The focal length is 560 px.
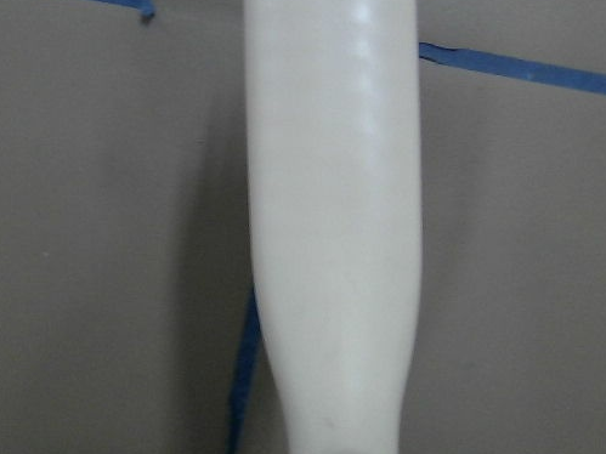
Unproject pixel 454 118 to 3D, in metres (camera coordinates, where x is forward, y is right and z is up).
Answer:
(0.295, 0.079, 0.057)

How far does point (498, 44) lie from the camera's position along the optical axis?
0.960 feet

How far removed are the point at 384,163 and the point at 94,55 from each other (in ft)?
0.72

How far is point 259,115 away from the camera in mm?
127

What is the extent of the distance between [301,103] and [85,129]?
0.668ft

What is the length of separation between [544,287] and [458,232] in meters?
0.06

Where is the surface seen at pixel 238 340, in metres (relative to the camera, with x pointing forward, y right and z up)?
(0.297, -0.034, -0.060)

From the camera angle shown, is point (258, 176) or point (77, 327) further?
point (77, 327)

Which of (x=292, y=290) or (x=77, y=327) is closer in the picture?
(x=292, y=290)

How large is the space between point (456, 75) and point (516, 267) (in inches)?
4.18

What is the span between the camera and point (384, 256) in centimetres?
12.1

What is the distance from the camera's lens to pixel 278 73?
0.404ft

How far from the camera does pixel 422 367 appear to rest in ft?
0.99

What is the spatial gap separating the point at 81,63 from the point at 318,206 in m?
0.22

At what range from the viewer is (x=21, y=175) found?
289mm

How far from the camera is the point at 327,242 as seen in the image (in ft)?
0.39

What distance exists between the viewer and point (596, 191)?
30.2 centimetres

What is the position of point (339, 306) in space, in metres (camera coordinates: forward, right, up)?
(0.118, 0.008, -0.017)

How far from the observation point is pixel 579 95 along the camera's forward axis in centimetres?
29.8

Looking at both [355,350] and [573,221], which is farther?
[573,221]

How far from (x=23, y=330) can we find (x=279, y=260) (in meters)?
0.23
